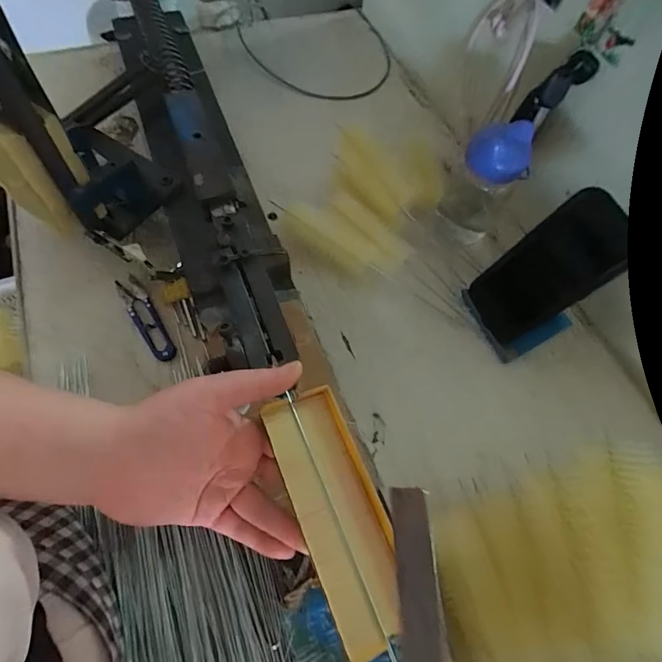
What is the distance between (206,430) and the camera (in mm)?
214

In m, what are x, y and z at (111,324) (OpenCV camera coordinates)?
(-0.244, -0.008, 0.434)

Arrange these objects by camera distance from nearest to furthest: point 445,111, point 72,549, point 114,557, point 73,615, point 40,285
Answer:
point 73,615 < point 72,549 < point 114,557 < point 40,285 < point 445,111

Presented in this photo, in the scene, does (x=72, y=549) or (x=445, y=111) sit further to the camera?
(x=445, y=111)

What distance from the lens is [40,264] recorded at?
45.1 centimetres

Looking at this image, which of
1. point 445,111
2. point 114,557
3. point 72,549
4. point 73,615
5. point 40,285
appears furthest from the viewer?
point 445,111

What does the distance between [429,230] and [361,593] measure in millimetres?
426

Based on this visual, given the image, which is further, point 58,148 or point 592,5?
point 592,5

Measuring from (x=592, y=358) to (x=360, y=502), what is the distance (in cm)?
31.8

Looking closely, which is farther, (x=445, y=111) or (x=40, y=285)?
(x=445, y=111)

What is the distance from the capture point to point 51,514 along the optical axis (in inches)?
11.80

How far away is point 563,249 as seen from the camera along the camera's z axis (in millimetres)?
357

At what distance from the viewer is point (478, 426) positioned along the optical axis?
1.317 feet

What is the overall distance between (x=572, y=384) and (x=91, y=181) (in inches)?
19.71

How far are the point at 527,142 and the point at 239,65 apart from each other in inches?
19.21

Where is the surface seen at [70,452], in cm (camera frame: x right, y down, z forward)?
(-13.6, 6.3, 20.3)

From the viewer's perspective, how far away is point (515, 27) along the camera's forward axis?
0.44 metres

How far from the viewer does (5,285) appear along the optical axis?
71.8cm

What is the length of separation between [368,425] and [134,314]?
0.28 meters

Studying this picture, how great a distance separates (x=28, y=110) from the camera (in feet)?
0.93

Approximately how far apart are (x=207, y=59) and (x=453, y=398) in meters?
0.67

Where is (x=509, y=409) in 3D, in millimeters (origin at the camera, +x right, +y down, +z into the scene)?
(186, 82, 407)

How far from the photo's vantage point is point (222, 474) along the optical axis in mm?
241
